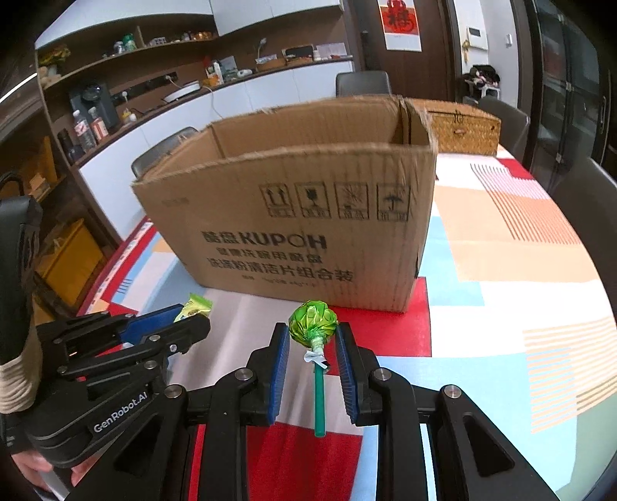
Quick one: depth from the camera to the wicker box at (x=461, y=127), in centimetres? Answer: 35.5cm, roughly.
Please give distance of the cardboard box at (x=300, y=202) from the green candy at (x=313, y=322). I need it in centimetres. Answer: It's about 6.6cm.
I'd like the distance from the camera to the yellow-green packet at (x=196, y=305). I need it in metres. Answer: It's about 0.159m away.
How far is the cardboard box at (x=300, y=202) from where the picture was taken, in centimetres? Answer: Depth: 13.0cm.
